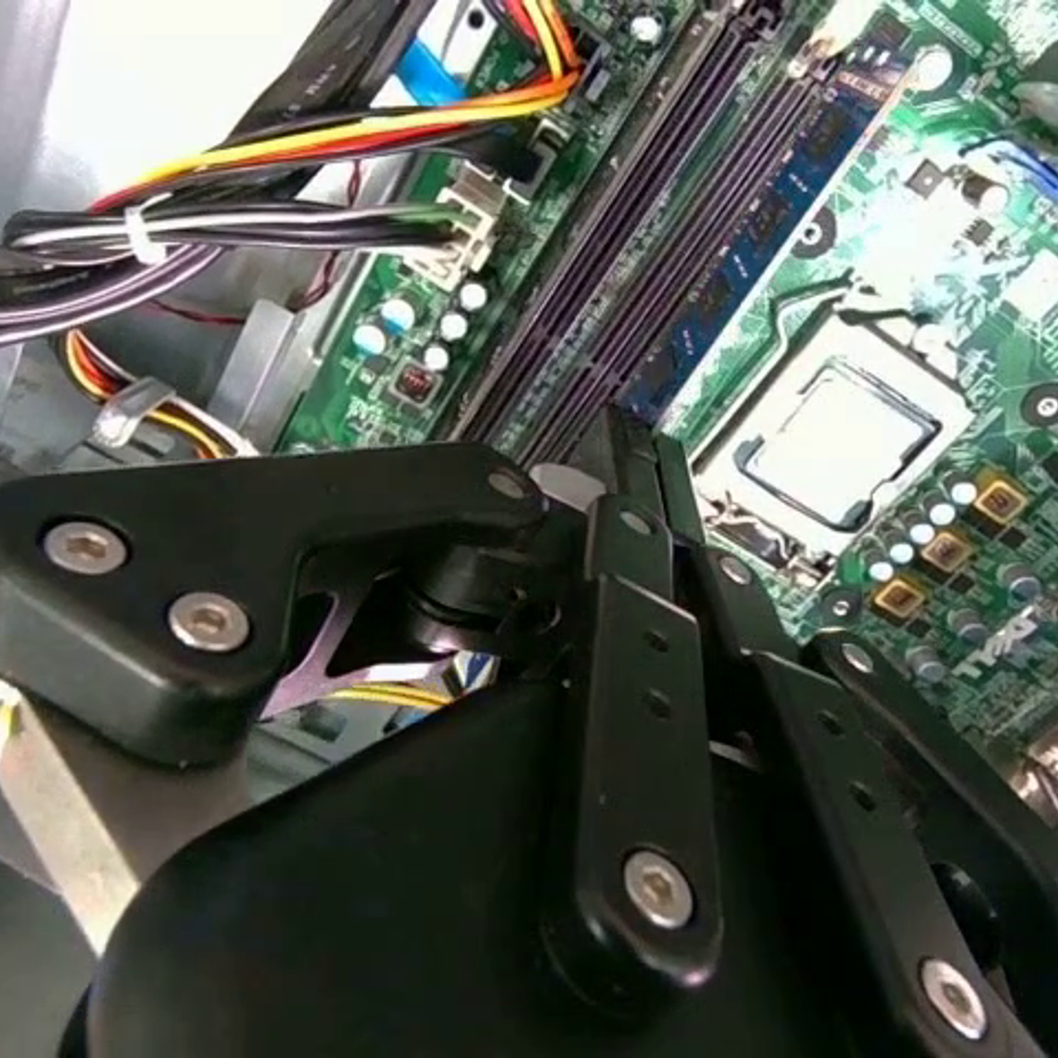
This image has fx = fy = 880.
Operator: how wide would u say the CPU socket is
Roughly is fine. Tell me briefly.
Robot: Maybe 2 in.
Operator: What's the camera depth reading for the CPU socket? Roughly is fine. Tell me briefly.
Robot: Around 8 in.
Operator: Find the distance between the motherboard at (929, 270) and the camera. Roughly is fine. Answer in a sentence.
Robot: The motherboard at (929, 270) sits about 8 in away.
